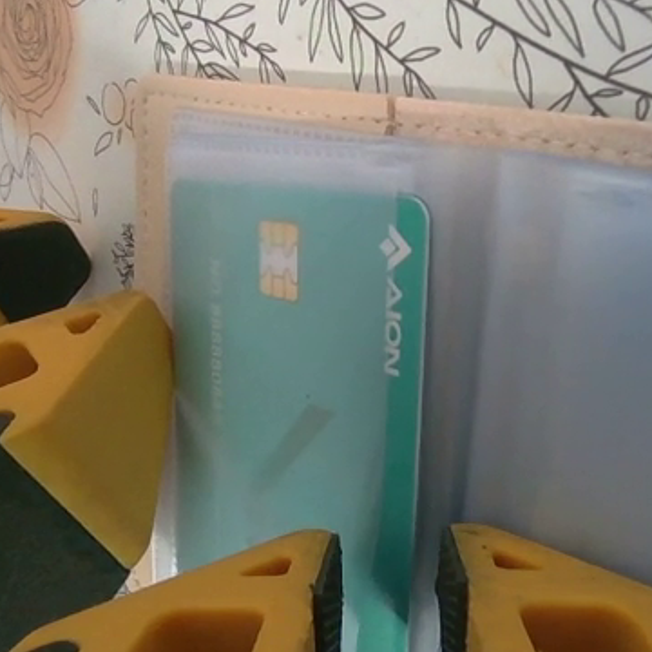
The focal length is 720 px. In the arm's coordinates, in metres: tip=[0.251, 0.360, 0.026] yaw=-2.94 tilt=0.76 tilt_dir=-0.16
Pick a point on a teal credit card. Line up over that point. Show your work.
Teal credit card: pixel (299, 281)
Going straight down, the gripper lands at: (414, 548)
Offset right in the image ≈ -0.023 m
Offset up in the image ≈ 0.034 m
Image right, in the arm's axes = (cos(yaw), sin(yaw)) = (cos(-2.94), sin(-2.94)) = (-0.980, -0.200)
Image up, in the arm's axes = (-sin(yaw), cos(yaw)) = (0.200, -0.980)
Move = offset right × image right + offset up × image up = -0.023 × (-0.980, -0.200) + 0.034 × (0.200, -0.980) = (0.029, -0.029) m
Target = tip + move = (0.251, 0.360) + (0.029, -0.029) = (0.280, 0.331) m
Distance to move = √(0.029² + (-0.029)²) = 0.041 m
Lined up to begin with (within 0.02 m)? 0.041 ≥ 0.02, so no
